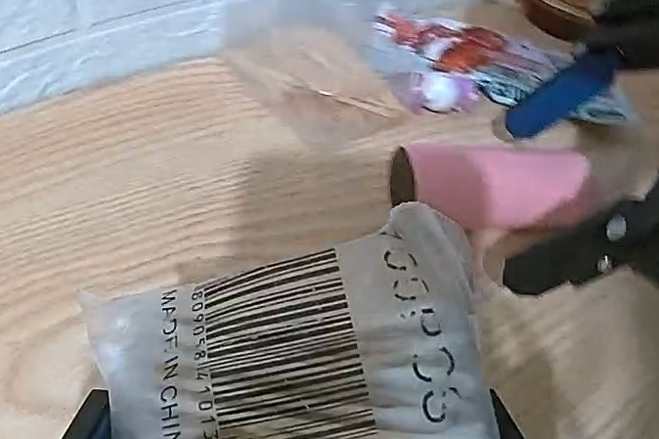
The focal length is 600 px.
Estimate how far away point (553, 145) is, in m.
0.286
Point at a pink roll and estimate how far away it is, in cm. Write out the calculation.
Location: (487, 188)
Edge pixels: (488, 229), (490, 145)
Size in the image = √((490 − 488)² + (229 − 145)²) = 84 px
Real size ≈ 3.4 cm
Depth = focal length × real size / size in the image = 600 × 3.4 / 84 = 24.3 cm
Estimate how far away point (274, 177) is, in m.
0.247
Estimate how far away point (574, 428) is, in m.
0.187
